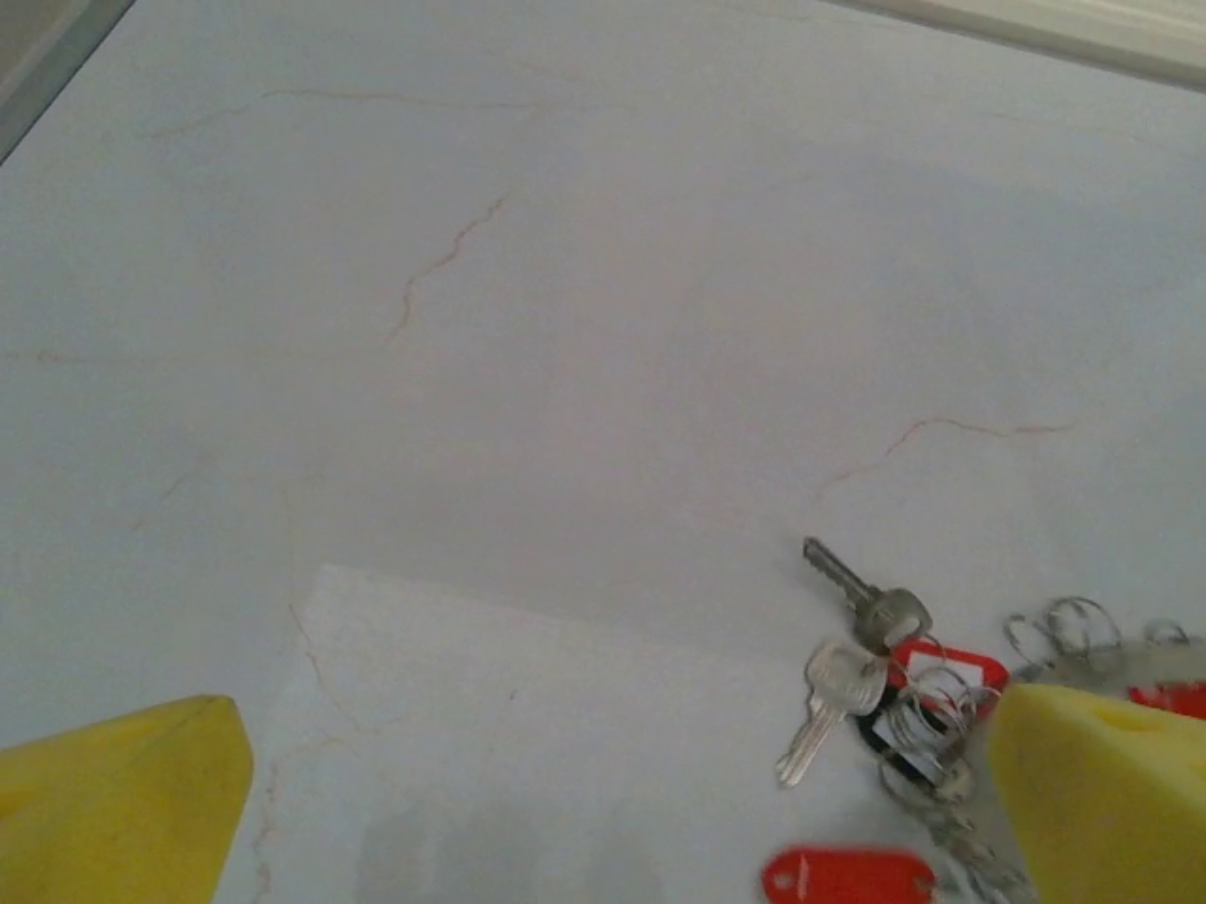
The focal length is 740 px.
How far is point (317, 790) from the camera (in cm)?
21.7
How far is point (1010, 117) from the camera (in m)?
0.42
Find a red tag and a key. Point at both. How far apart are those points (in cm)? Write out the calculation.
Red tag: at (805, 874), depth: about 22.3 cm
Key: at (848, 678), depth: about 25.5 cm
Gap across the image: about 5.5 cm
Depth gap = 25.5 - 22.3 = 3.2 cm
Total distance = sqrt(gap across the image^2 + depth gap^2) = sqrt(5.5^2 + 3.2^2) = 6.4 cm
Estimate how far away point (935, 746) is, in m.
0.25
